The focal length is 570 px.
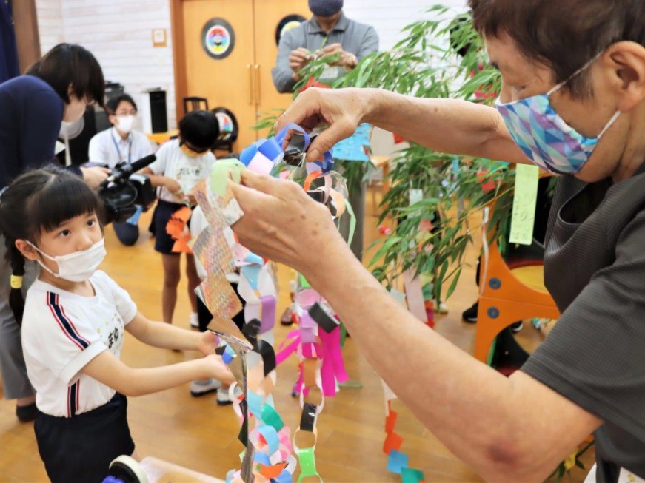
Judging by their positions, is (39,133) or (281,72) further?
(281,72)

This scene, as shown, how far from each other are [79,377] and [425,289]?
174 centimetres

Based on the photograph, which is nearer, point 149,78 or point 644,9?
point 644,9

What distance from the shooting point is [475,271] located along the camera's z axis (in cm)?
407

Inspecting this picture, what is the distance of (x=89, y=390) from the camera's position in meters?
1.59

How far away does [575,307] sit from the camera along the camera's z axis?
25.3 inches

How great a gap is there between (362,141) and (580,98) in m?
1.03

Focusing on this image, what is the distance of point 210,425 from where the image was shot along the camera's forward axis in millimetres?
2435

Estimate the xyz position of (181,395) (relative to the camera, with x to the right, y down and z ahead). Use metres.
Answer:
(-0.67, 0.72, 2.67)

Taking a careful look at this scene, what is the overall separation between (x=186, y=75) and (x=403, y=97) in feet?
21.2

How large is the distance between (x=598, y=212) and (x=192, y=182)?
253 centimetres

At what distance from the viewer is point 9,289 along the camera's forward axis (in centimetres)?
223

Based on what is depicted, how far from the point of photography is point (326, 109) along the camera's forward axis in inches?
40.3

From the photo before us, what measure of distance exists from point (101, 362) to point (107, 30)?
679 centimetres

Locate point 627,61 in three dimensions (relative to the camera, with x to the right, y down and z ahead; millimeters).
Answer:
(356, -211, 660)

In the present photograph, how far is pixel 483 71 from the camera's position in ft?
6.50

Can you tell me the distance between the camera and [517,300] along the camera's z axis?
2.16m

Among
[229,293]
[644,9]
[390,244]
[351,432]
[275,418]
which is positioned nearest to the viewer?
[644,9]

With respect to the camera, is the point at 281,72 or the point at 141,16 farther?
the point at 141,16

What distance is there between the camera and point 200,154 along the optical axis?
10.1 feet

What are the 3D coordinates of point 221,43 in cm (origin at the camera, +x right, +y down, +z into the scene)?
(-120, -237, 677)

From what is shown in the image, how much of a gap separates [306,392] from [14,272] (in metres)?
1.08

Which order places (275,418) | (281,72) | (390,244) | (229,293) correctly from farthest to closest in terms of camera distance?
(281,72) → (390,244) → (275,418) → (229,293)
